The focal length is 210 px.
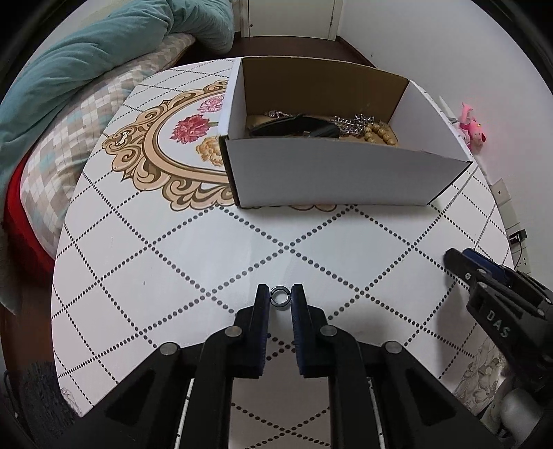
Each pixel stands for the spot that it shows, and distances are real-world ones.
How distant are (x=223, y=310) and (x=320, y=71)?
218mm

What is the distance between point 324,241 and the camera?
15.1cm

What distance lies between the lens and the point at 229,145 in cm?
9.8

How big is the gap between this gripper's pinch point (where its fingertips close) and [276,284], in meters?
0.008

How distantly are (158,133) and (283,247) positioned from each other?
189 mm

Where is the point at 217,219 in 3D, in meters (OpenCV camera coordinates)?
(-0.045, -0.011, 0.155)

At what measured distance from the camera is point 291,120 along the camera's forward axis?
6.77 inches

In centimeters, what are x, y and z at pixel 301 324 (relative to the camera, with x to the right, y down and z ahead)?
(1.0, 3.7, 8.0)

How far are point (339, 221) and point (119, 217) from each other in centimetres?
19.1

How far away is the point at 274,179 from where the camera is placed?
0.128 metres

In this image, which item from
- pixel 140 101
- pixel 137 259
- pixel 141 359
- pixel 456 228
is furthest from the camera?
pixel 140 101

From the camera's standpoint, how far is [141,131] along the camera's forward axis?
194 millimetres

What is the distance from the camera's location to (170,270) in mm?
138

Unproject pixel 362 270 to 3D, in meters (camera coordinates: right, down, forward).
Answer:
(0.062, 0.027, 0.144)

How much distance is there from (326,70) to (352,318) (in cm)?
21.3

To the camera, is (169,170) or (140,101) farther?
(140,101)

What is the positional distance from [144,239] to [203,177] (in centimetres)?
7.2

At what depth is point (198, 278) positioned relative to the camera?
0.137 meters

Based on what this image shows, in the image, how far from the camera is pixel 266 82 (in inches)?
6.42

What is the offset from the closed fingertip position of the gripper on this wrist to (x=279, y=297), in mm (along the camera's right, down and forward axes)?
(1, 7, 3)

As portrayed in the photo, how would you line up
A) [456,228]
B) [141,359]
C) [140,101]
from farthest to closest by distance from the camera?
[140,101] > [456,228] > [141,359]

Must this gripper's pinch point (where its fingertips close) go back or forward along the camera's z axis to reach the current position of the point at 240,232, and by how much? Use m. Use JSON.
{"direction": "forward", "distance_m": 0.021}

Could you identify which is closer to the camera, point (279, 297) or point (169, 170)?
point (279, 297)

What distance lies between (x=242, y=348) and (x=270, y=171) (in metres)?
0.095

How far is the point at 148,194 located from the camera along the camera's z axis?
0.529 feet

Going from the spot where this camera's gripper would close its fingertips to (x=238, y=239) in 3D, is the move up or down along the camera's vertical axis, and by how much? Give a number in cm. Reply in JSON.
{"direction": "up", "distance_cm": 3.0}

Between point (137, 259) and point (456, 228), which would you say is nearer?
point (137, 259)
